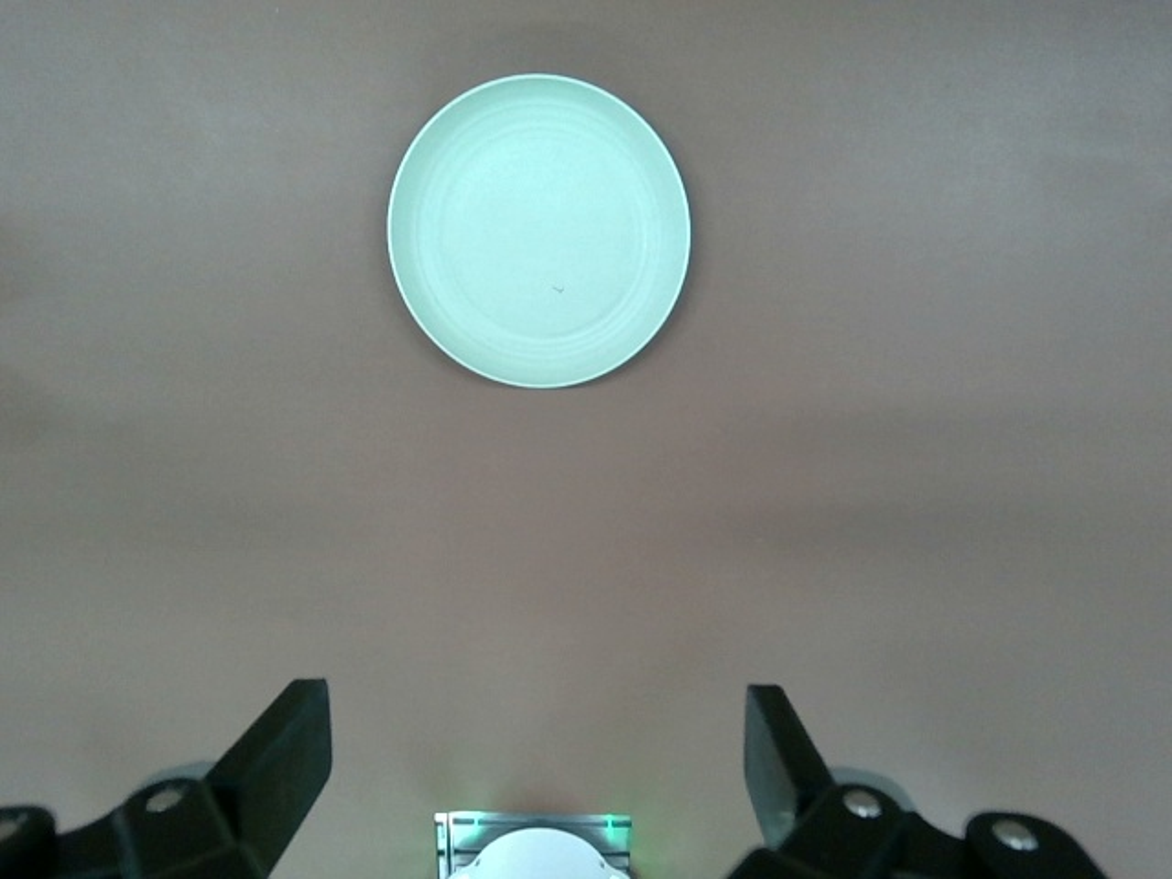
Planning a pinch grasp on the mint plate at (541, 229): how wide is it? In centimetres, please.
22.8 centimetres
